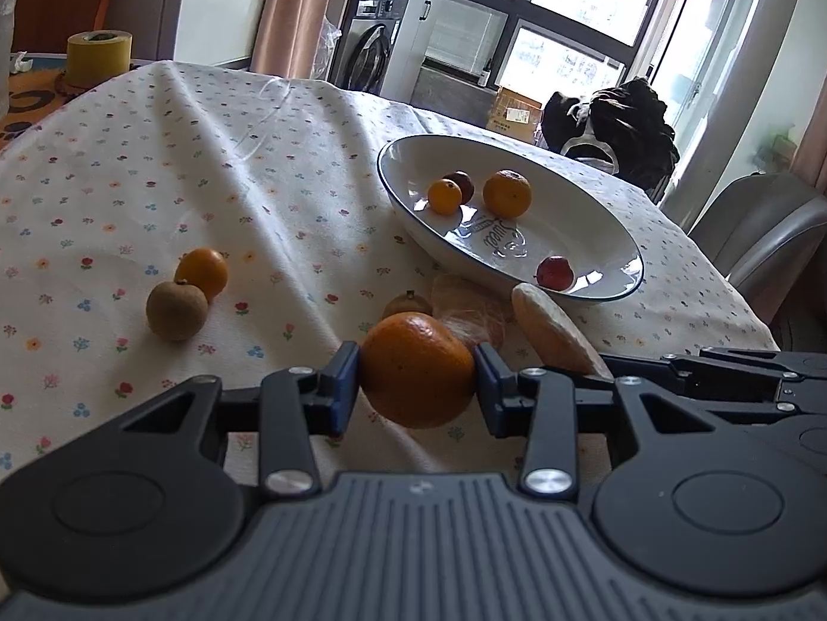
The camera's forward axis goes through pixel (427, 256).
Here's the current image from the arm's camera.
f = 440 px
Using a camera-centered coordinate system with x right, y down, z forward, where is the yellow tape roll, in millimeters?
(-338, -199, 344)
